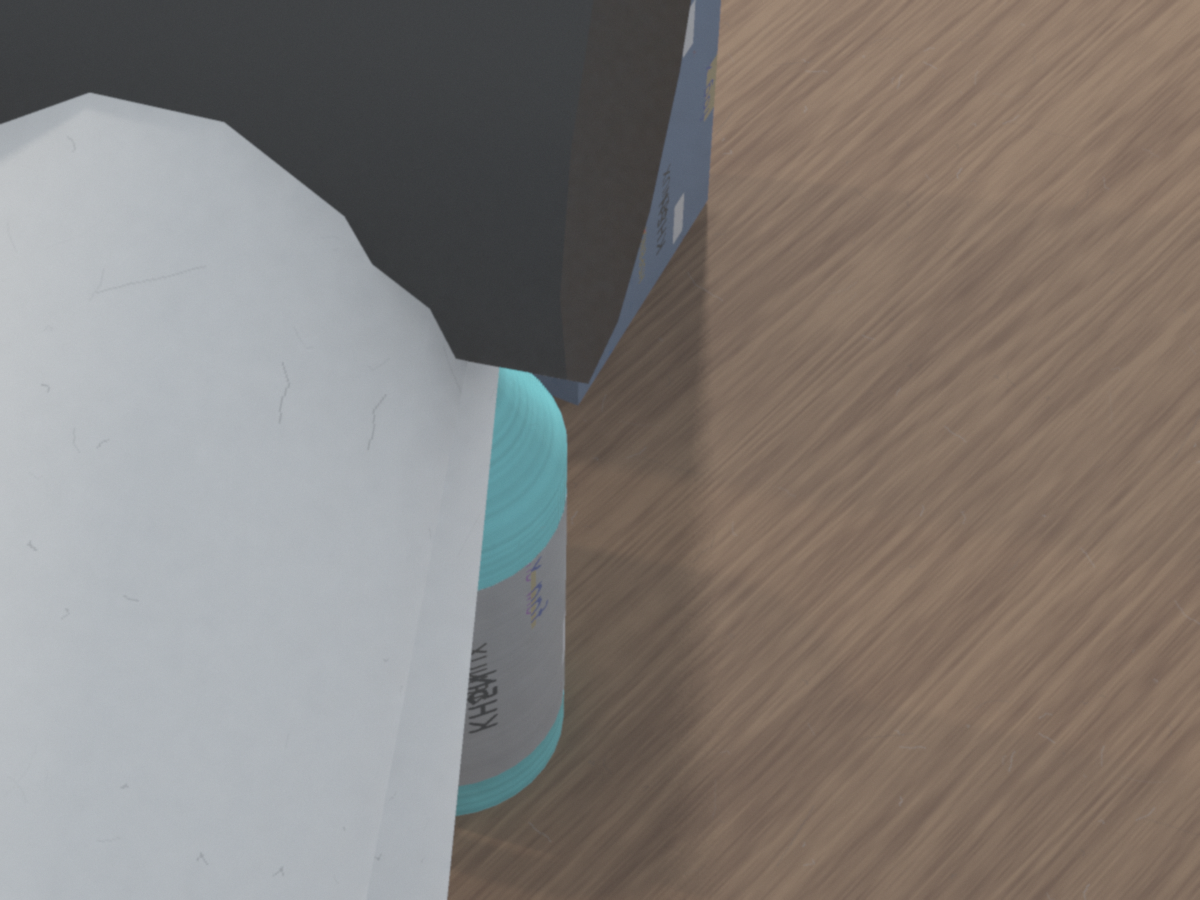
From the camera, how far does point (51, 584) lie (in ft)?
1.259

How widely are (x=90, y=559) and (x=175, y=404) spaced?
0.022 m

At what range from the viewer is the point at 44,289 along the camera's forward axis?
0.390 metres

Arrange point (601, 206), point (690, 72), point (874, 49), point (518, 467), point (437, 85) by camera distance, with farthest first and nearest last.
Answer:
point (874, 49) → point (690, 72) → point (518, 467) → point (601, 206) → point (437, 85)

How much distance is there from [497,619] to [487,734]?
5.0cm

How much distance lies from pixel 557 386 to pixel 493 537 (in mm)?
179

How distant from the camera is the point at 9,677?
38.2 centimetres

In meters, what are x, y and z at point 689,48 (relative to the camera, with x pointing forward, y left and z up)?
(0.866, -0.025, 0.114)

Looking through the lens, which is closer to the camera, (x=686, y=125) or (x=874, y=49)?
(x=686, y=125)

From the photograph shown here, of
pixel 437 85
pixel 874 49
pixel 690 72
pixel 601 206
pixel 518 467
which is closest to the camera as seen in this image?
pixel 437 85

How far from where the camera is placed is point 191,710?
38.5 cm

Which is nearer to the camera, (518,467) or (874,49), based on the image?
(518,467)

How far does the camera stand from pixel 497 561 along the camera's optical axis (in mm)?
725

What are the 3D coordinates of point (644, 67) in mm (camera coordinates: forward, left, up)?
(439, -6, 55)

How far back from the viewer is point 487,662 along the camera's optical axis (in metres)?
0.757

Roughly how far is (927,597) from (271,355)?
19.13 inches

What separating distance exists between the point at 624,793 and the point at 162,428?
444 millimetres

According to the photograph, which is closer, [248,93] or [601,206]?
[248,93]

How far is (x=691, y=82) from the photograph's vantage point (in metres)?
0.880

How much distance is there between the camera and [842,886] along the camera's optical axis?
80.0 centimetres

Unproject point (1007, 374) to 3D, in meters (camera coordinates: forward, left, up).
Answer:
(0.906, -0.121, 0.022)

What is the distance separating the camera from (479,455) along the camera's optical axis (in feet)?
1.528

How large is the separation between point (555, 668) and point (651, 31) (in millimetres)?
371
